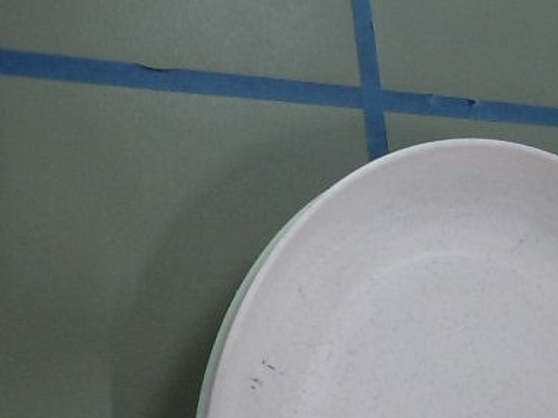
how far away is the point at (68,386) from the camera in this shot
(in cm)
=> That's 22.2cm.
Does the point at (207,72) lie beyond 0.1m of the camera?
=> Yes.
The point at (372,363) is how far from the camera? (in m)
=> That's 0.250m.
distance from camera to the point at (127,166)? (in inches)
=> The point at (127,166) sits about 9.7in away.
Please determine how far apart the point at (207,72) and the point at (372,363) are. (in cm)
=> Around 12.5cm.
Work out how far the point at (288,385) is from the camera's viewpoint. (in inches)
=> 9.2in, roughly.
